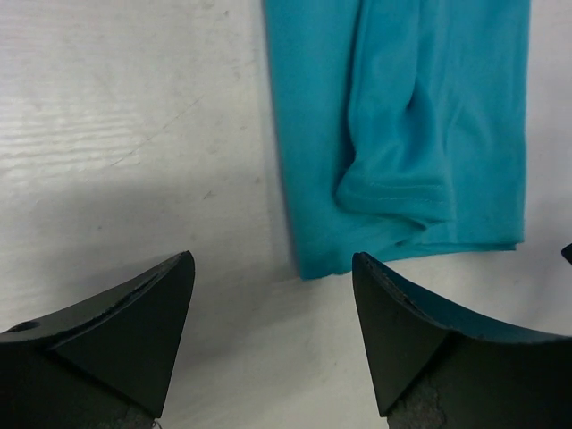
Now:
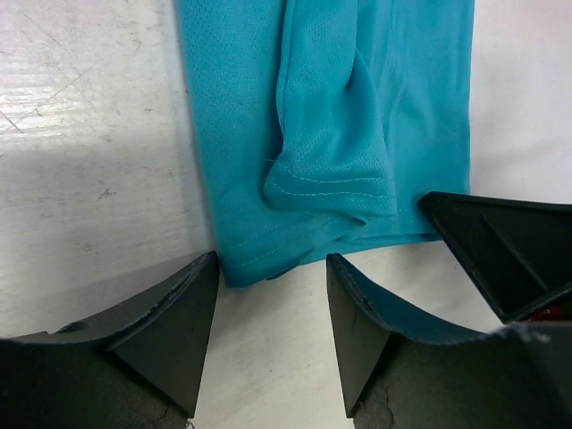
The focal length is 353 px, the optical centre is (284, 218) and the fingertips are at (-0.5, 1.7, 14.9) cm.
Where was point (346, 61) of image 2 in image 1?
[407, 84]
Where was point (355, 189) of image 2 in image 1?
[417, 194]
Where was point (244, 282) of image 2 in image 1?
[314, 276]
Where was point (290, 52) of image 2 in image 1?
[360, 78]
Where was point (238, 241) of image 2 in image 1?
[311, 240]
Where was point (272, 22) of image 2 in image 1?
[344, 54]
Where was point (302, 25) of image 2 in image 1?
[371, 55]
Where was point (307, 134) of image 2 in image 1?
[375, 146]
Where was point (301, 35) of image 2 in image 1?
[370, 63]
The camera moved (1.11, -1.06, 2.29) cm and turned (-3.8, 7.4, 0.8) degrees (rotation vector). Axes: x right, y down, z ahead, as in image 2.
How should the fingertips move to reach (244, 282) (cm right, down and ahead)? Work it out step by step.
Match in image 1: (314, 276)
Lens distortion: small
Without the rotation = (314, 276) rotated by (3.8, -7.4, -0.8) degrees = (269, 252)
Parallax in y = 252 - 282 = -30 px
Pixels from centre = 252 - 218 = 34 px
Depth = (focal length · move down - pixels from centre · move ahead) / parallax = (353 · (-1.06) - 34 · 2.29) / (-30) = (-374.18 - 77.86) / (-30) = -452.04 / (-30) = 15.1 cm
Right of the camera = (x - centre x) · depth / focal length = (244 - 284) · 15.1 / 353 = -1.7 cm
Down from the camera = (y - centre y) · depth / focal length = (282 - 218) · 15.1 / 353 = 2.7 cm
From the fingertips = (right, down, depth) - fingertips = (-1.7, 2.7, 15.1) - (-0.5, 1.7, 14.9) = (-1.2, 1.0, 0.2) cm
If I closed now, would that point be between the fingertips? yes
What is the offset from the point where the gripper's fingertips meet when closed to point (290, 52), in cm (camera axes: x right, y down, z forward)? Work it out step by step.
Match in image 1: (360, 78)
Lens distortion: small
Without the rotation = (360, 78) rotated by (3.8, -7.4, -0.8) degrees = (313, 52)
Parallax in x = 313 - 290 = 23 px
Pixels from centre = 313 - 284 = 29 px
Depth = (focal length · move right - pixels from centre · move ahead) / parallax = (353 · 1.11 - 29 · 2.29) / 23 = (391.83 - 66.41) / 23 = 325.42 / 23 = 14.1 cm
Right of the camera = (x - centre x) · depth / focal length = (290 - 284) · 14.1 / 353 = 0.2 cm
Down from the camera = (y - centre y) · depth / focal length = (52 - 218) · 14.1 / 353 = -6.6 cm
From the fingertips = (right, down, depth) - fingertips = (0.2, -6.6, 14.1) - (-0.5, 1.7, 14.9) = (0.7, -8.3, -0.8) cm
If I closed now, would that point be between the fingertips? no
